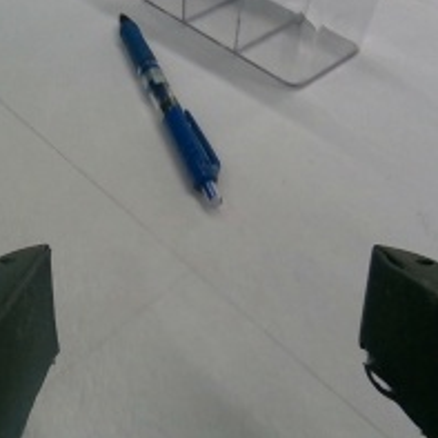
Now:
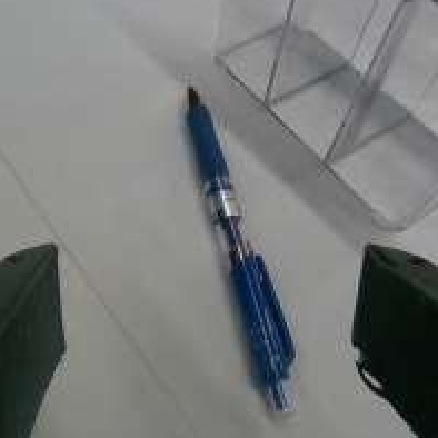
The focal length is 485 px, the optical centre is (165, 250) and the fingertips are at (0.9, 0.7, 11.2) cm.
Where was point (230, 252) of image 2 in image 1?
[160, 105]
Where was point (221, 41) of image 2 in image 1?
out of view
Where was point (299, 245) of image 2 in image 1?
[219, 104]
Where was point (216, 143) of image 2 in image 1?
[144, 42]
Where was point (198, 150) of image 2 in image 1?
[131, 50]
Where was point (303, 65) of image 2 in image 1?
out of view
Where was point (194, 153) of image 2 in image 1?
[128, 54]
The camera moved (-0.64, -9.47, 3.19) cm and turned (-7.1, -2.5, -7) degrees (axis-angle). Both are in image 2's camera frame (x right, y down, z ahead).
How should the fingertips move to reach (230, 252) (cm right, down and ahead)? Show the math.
Same point in image 1: (160, 105)
Lens distortion: small
Corrected for the turn = (160, 105) rotated by (7.1, 2.5, 7) degrees = (204, 38)
Parallax in y = 38 - 252 = -214 px
Pixels from centre = 38 - 250 = -212 px
Depth = (focal length × move down - pixels from centre × move ahead) / parallax = (485 × (-9.47) - (-212) × 3.19) / (-214) = (-4592.95 - (-676.28)) / (-214) = -3916.67 / (-214) = 18.3 cm
Right of the camera = (x - centre x) × depth / focal length = (230 - 165) × 18.3 / 485 = 2.5 cm
Down from the camera = (y - centre y) × depth / focal length = (252 - 250) × 18.3 / 485 = 0.1 cm
Offset = (right, down, depth) - fingertips = (2.5, 0.1, 18.3) - (0.9, 0.7, 11.2) = (1.6, -0.6, 7.1) cm
Between the fingers? no
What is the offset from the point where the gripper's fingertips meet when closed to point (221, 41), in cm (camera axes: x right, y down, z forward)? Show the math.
Same point in image 1: out of view, so can't triangulate
Depth ≈ 23.5 cm
Right of the camera = (x - centre x) × depth / focal length = (221 - 165) × 23.5 / 485 = 2.7 cm
Down from the camera = (y - centre y) × depth / focal length = (41 - 250) × 23.5 / 485 = -10.1 cm
Offset = (right, down, depth) - fingertips = (2.7, -10.1, 23.5) - (0.9, 0.7, 11.2) = (1.8, -10.8, 12.3) cm
Between the fingers? no
